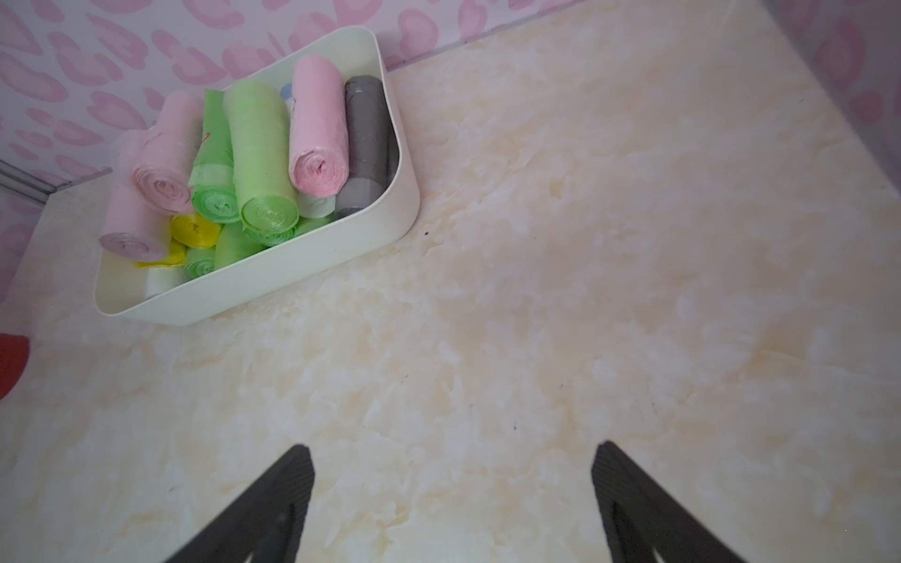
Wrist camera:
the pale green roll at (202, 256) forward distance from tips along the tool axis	270 mm
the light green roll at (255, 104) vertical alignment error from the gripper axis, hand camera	95 mm up
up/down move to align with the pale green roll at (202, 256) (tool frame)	49 mm down
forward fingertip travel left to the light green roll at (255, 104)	264 mm
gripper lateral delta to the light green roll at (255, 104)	179 mm to the left
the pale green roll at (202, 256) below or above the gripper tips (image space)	above
